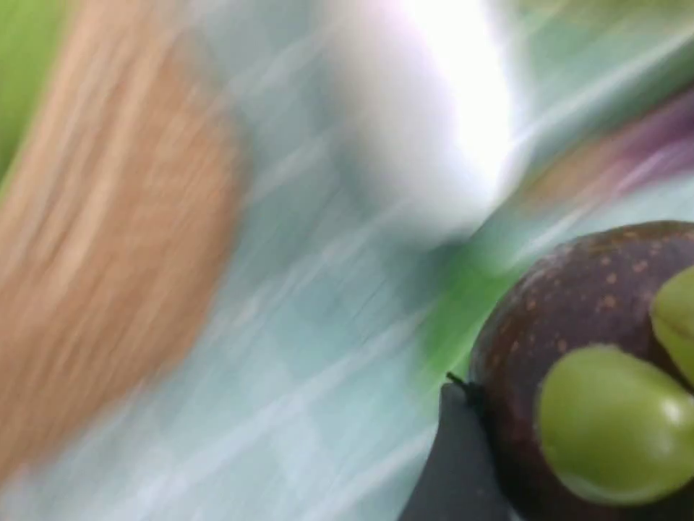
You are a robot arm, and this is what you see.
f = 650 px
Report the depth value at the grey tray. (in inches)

not in this picture

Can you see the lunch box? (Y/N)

N

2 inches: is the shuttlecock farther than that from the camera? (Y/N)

no shuttlecock in this image

